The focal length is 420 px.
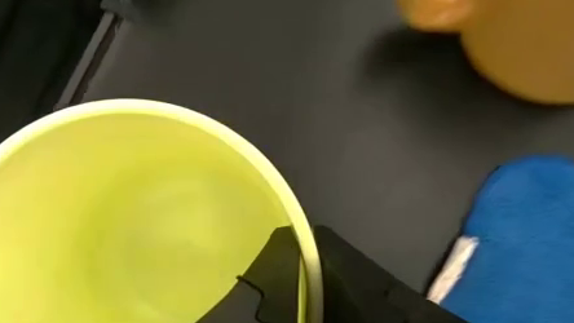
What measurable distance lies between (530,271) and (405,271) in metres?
0.053

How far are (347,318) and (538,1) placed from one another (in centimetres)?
15.0

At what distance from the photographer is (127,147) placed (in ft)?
0.360

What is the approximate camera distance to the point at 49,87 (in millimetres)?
459

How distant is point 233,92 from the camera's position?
227 mm

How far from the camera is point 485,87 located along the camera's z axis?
0.225 meters

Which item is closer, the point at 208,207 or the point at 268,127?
the point at 208,207

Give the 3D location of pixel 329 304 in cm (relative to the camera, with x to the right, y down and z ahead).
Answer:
(0.8, 2.8, 8.1)

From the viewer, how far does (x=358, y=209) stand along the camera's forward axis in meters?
0.214

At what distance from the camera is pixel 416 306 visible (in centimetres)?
6.5

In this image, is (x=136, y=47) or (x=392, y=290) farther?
(x=136, y=47)

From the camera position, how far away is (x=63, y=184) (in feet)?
0.361

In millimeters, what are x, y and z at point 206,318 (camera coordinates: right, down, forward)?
(-12, 23, 61)

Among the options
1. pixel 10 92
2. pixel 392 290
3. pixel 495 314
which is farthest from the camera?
pixel 10 92

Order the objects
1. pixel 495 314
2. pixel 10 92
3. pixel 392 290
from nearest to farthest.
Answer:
1. pixel 392 290
2. pixel 495 314
3. pixel 10 92

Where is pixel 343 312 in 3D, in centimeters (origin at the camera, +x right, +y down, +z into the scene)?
(1.0, 2.6, 7.2)

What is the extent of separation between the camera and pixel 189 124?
0.093 m

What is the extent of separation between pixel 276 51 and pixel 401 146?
0.277 ft

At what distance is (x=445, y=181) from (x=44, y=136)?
0.183 m

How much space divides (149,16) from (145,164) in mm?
148

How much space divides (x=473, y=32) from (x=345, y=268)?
6.54 inches

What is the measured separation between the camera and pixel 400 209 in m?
0.213

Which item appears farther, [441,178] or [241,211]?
[441,178]
